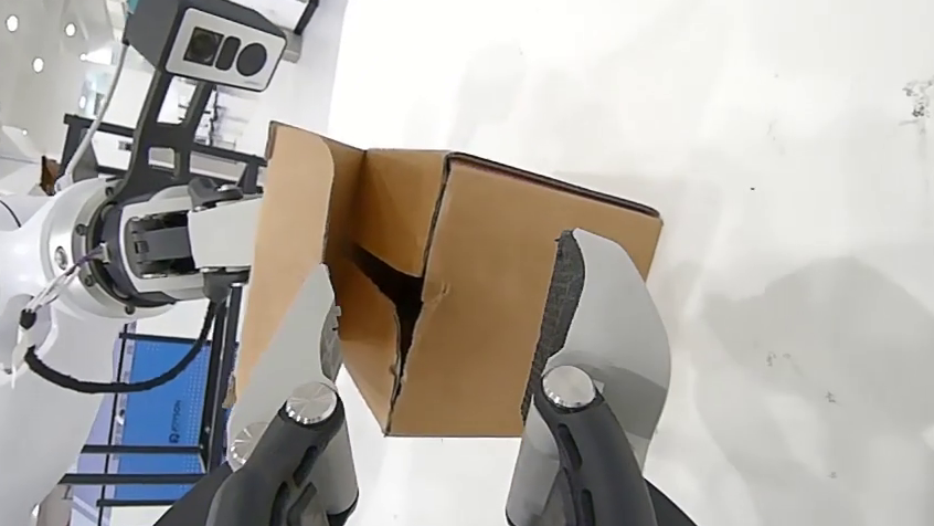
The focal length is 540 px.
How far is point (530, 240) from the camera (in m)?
0.151
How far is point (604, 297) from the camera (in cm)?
9.8
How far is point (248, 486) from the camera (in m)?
0.075
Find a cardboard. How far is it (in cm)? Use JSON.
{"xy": [436, 249], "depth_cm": 14.2}
